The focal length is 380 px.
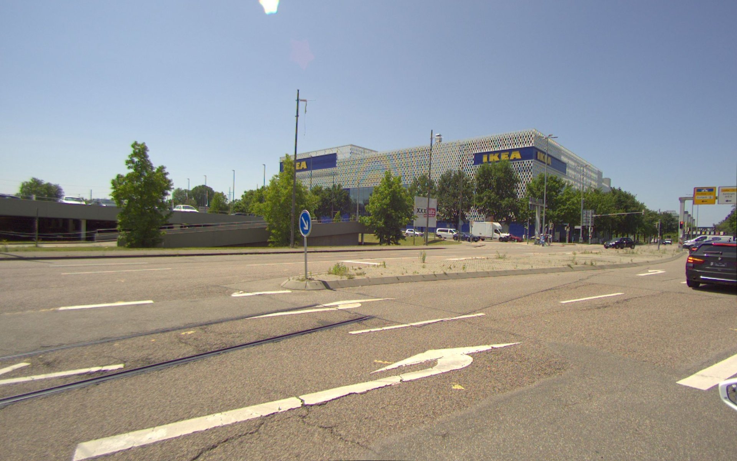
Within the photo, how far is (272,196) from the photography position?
31745mm

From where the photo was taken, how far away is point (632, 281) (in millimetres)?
11735

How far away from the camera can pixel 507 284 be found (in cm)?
1048

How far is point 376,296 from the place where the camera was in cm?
814

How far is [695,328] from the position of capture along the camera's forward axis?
6.06 metres

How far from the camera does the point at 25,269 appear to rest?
11094 millimetres

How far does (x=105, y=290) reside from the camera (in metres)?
7.93

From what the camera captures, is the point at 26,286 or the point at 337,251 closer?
the point at 26,286

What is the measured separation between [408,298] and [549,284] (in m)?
4.95

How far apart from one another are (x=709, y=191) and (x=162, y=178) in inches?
2076

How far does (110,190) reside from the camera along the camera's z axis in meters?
25.1

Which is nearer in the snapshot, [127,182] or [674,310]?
[674,310]

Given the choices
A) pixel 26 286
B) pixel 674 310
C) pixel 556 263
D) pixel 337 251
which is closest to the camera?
pixel 674 310

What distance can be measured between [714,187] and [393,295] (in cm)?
4863

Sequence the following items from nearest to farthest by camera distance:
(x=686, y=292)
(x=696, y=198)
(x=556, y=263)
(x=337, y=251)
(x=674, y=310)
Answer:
1. (x=674, y=310)
2. (x=686, y=292)
3. (x=556, y=263)
4. (x=337, y=251)
5. (x=696, y=198)

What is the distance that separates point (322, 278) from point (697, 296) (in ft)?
30.0

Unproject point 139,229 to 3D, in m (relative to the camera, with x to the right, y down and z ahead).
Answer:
(-15.19, -0.25, 24.74)

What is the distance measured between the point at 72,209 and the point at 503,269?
36.9m

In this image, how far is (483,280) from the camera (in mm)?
11029

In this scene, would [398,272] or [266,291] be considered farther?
[398,272]

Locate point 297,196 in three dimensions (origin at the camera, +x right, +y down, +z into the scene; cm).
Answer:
(-632, -304, 3245)

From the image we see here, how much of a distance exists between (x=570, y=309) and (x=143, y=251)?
19.6 m

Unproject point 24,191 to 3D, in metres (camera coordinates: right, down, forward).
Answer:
(-28.51, -3.25, 31.04)
